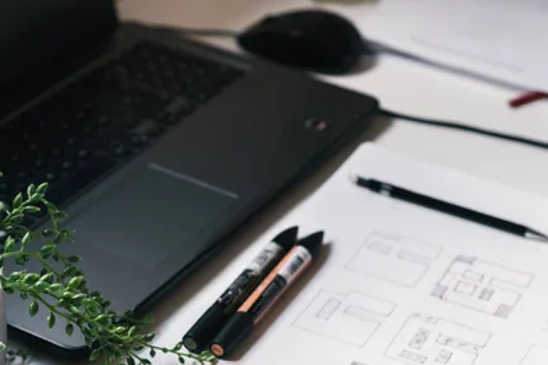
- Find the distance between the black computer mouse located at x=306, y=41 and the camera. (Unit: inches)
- About 51.2 inches from the camera.
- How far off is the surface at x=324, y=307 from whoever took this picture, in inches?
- Depth: 42.1 inches.
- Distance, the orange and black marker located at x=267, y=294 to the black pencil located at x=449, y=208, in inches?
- I get 6.4 inches.
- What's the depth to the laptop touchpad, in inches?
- Roughly 44.0 inches.
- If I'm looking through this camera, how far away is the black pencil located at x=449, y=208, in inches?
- Looks like 44.9 inches.
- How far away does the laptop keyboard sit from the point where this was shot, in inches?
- That's 47.4 inches.
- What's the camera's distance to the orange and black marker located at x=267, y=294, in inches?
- That's 41.6 inches.
